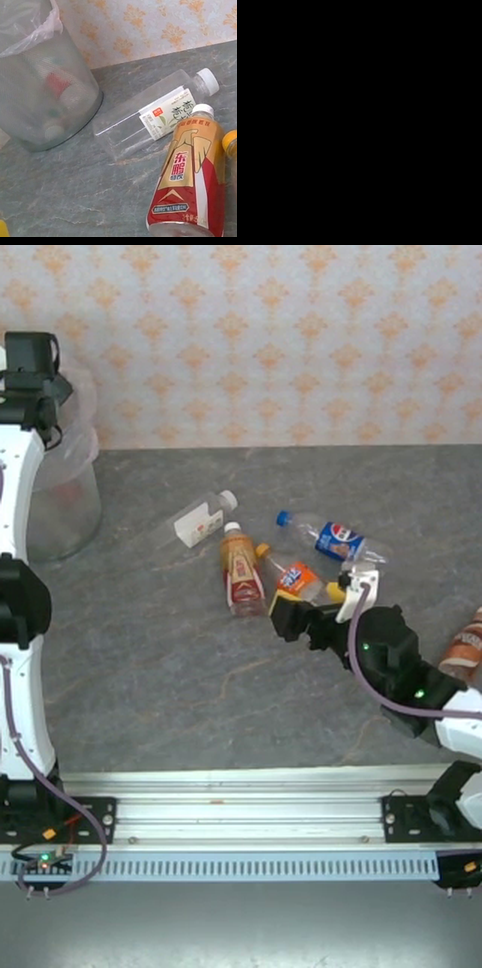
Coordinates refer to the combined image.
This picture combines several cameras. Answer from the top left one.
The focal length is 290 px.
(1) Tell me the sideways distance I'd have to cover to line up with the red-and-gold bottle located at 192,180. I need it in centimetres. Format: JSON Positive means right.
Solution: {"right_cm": 4.0}
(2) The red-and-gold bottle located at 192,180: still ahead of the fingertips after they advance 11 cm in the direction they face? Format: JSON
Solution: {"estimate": true}
